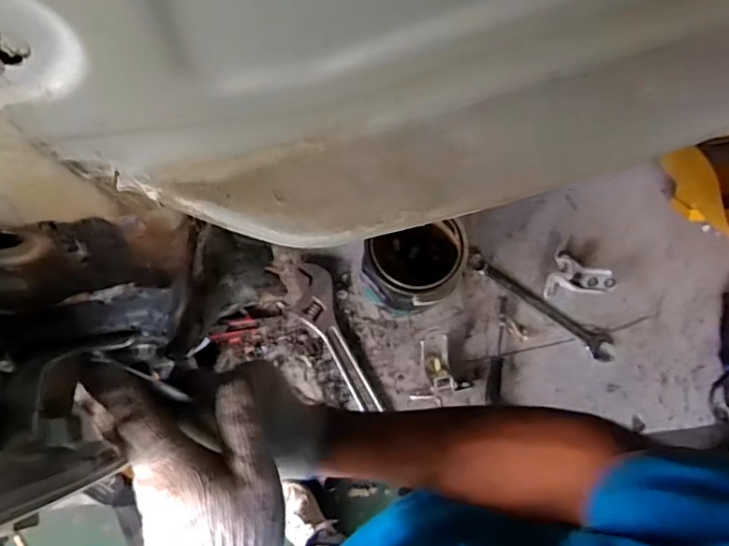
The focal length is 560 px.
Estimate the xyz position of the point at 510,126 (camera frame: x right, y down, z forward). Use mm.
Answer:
(37, -37, 142)

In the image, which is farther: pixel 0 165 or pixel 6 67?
pixel 0 165

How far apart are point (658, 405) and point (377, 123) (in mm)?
984

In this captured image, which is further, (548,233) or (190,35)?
(548,233)

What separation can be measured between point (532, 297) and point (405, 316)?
0.733 ft

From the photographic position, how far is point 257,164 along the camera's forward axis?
15.4 cm

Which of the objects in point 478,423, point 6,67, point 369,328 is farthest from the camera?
point 369,328

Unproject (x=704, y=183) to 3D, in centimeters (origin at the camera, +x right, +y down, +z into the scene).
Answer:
(52.5, -13.8, 89.0)

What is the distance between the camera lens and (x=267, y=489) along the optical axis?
339 mm

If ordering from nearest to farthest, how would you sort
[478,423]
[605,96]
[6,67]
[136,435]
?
[6,67] < [605,96] < [136,435] < [478,423]

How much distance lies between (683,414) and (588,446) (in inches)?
27.03

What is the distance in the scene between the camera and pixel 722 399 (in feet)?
3.14

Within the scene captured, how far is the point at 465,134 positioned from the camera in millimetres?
144

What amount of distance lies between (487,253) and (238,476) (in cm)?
77.8

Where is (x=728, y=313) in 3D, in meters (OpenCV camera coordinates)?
(0.629, 0.070, 0.996)

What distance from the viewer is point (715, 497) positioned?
0.999ft

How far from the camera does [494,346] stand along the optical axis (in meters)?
0.96

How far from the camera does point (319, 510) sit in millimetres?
1297

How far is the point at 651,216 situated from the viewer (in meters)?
1.01

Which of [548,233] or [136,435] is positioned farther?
[548,233]

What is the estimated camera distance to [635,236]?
1.02 meters

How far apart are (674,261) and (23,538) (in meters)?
1.54

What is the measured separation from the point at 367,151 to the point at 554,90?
49 millimetres
